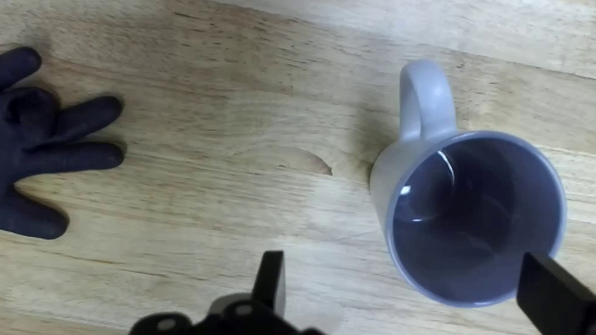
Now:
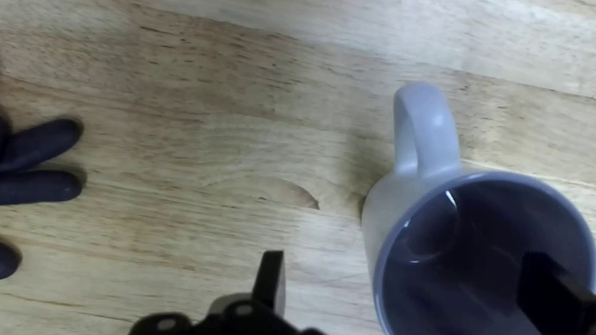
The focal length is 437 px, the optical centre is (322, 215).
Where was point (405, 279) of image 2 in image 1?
[408, 235]
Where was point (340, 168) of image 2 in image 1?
[350, 138]
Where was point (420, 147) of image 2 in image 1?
[422, 114]
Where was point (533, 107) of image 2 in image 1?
[521, 83]
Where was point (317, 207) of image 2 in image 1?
[330, 173]
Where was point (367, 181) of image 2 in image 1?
[374, 150]
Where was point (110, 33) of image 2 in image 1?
[147, 19]
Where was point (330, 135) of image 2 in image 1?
[342, 109]
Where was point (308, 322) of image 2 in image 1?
[322, 276]
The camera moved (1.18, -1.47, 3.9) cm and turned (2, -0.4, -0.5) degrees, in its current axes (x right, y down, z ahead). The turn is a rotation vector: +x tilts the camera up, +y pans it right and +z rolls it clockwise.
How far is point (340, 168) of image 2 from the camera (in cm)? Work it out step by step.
In image 1: (350, 138)
Lens distortion: small
With the camera's turn undone = (350, 138) rotated by (-2, 0.4, 0.5) degrees = (354, 154)
Disparity in x = 354 - 340 = 14 px
Pixels from centre = 354 - 322 = 32 px
Depth = (focal length * move right - pixels from centre * move ahead) / disparity = (437 * 1.18 - 32 * 3.9) / 14 = (515.66 - 124.8) / 14 = 390.86 / 14 = 27.9 cm
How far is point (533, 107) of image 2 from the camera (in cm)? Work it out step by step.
In image 1: (521, 83)
Lens distortion: small
With the camera's turn undone = (521, 83) rotated by (-2, 0.4, 0.5) degrees = (524, 101)
Disparity in x = 524 - 533 = -9 px, too small to triangulate
Estimated depth: about 27.5 cm
